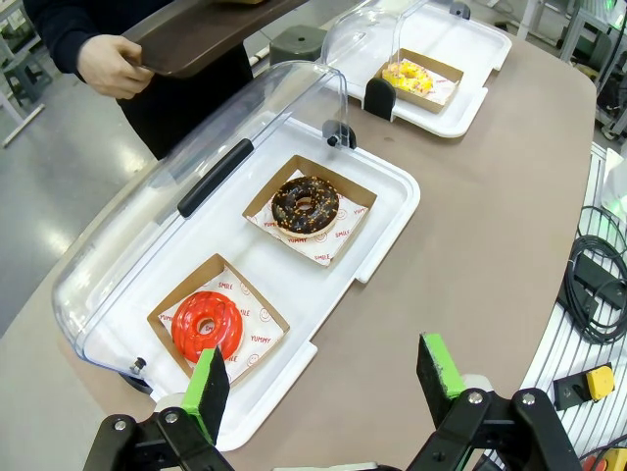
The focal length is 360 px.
Operator: Could you estimate how far the chocolate donut at (x=305, y=206) is from the camera (cm)? Just the number.
Robot: 48.4
Operator: Depth to the spot at (x=123, y=154), please. Report lengths in cm. Just the number.
Robot: 184.3
Operator: Camera-to-red donut at (x=208, y=326) range (cm)? Just the number.
Robot: 42.0
Operator: Please report the distance between the lens and the spot at (x=426, y=243). Report lengths in cm. Just the number.
Robot: 48.3
Operator: What depth would a depth sensor at the camera report for the spot at (x=45, y=21) (cm)? Just the number.
Robot: 38.0
